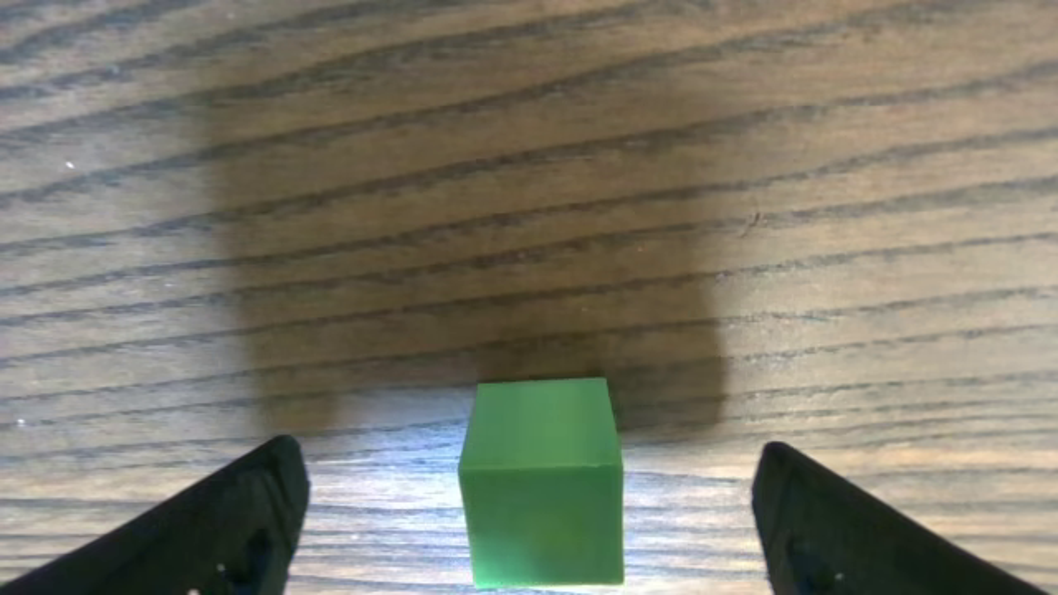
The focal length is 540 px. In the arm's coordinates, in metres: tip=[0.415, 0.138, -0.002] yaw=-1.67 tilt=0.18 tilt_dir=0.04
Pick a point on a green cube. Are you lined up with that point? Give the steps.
Green cube: at (541, 480)
Going straight down, the gripper lands at: (528, 469)
Gap right in the image ≈ 0.002 m
Gap up in the image ≈ 0.006 m (measured in the arm's xy plane; from this camera angle, the point appears below the landing spot)
Image right, in the arm's axes = (cos(yaw), sin(yaw)) = (cos(-1.67), sin(-1.67)) = (-0.099, -0.995)
Image up, in the arm's axes = (-sin(yaw), cos(yaw)) = (0.995, -0.099)
Move = gap right × image right + gap up × image up = 0.002 × (-0.099, -0.995) + 0.006 × (0.995, -0.099) = (0.006, -0.003) m
Goal = tip + move = (0.415, 0.138) + (0.006, -0.003) = (0.421, 0.135) m
Distance to move = √(0.006² + (-0.003)²) = 0.007 m
Lined up (within 0.02 m)? 0.007 < 0.02, so yes
